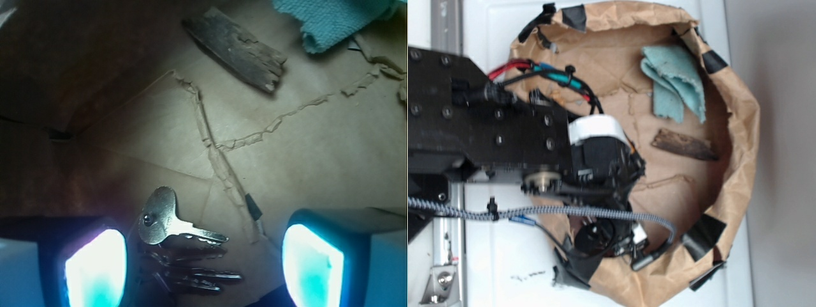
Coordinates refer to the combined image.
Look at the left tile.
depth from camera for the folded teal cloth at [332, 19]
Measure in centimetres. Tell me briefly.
Close to 9.7 cm.
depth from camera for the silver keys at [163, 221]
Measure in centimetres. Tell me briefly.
Close to 12.6 cm.
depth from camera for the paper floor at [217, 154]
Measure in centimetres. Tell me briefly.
Close to 12.4 cm.
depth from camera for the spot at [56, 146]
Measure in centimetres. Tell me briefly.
Close to 13.5 cm.
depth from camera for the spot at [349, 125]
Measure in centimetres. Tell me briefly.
Close to 11.1 cm.
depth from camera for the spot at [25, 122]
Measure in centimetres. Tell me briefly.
Close to 11.0 cm.
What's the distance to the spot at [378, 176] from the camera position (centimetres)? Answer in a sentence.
The camera is 10.4 cm from the spot at [378, 176].
